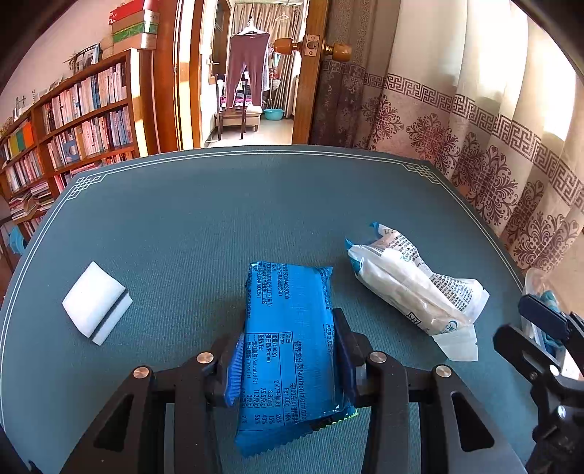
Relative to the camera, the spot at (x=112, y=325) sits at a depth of 12.8 centimetres.
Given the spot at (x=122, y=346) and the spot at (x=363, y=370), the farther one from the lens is the spot at (x=122, y=346).
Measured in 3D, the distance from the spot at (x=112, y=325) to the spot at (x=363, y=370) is 17.7 centimetres.
